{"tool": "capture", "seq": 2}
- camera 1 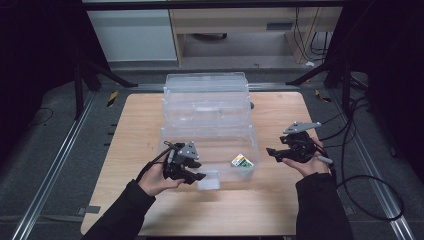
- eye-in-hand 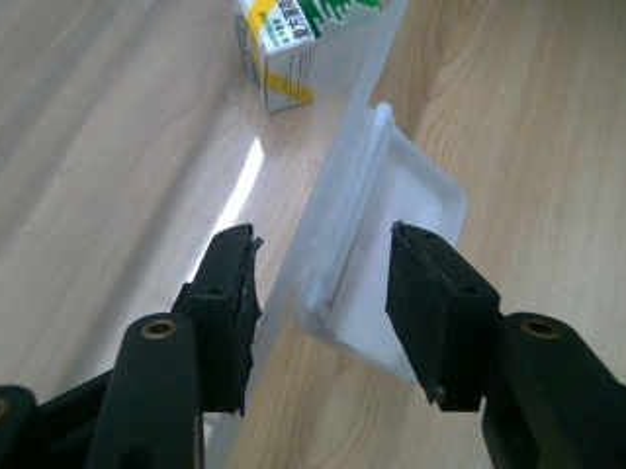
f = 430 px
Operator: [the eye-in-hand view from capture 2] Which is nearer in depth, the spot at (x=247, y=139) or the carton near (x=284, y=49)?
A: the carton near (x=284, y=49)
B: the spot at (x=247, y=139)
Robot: A: the carton near (x=284, y=49)
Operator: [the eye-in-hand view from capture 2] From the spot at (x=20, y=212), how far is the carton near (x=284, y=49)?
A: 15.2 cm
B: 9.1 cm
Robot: A: 15.2 cm
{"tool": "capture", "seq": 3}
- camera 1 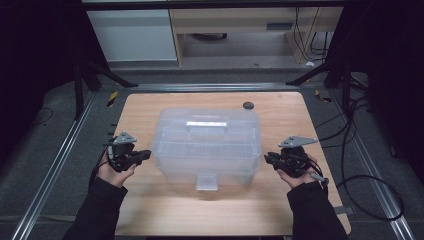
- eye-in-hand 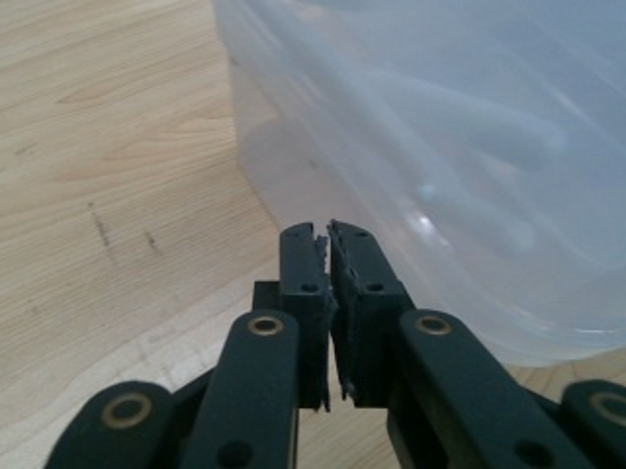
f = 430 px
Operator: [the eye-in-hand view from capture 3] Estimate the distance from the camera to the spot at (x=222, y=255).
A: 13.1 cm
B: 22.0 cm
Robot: B: 22.0 cm
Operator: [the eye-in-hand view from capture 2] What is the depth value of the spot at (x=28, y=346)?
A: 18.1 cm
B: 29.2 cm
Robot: A: 18.1 cm
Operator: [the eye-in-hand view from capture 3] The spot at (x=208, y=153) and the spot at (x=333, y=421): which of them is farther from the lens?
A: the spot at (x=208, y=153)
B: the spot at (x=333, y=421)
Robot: A: the spot at (x=208, y=153)
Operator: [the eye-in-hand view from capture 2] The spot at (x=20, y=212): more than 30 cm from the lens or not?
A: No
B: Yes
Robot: A: No
